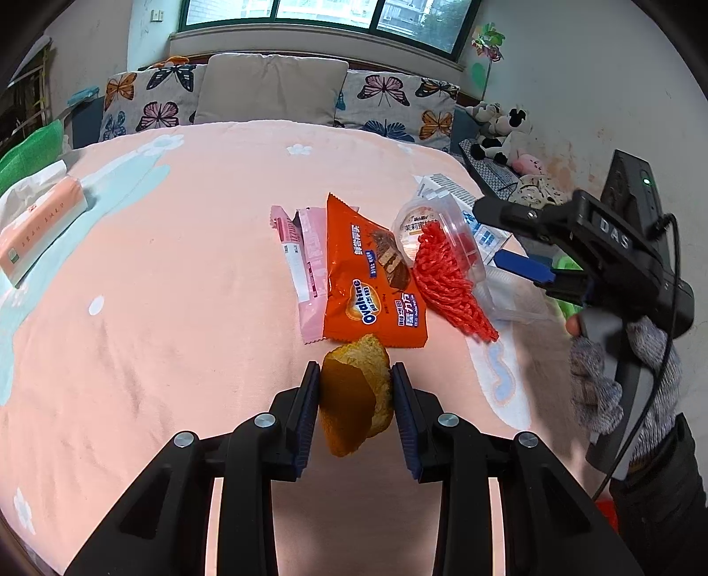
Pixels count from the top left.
What's the depth of the pink bedspread located at (177, 266) in this frame?
(A) 61 mm (B) 364 mm (C) 111 mm (D) 201 mm
=> (D) 201 mm
Report the depth value at the orange peel located at (354, 399).
(A) 106 mm (B) 64 mm
=> (A) 106 mm
camera to the point at (325, 236) distance pls
(A) 202 mm (B) 332 mm
=> (A) 202 mm
what is the distance from camera to the point at (441, 394) minus the distance to the point at (332, 479)
(A) 52 mm (B) 96 mm
=> (A) 52 mm
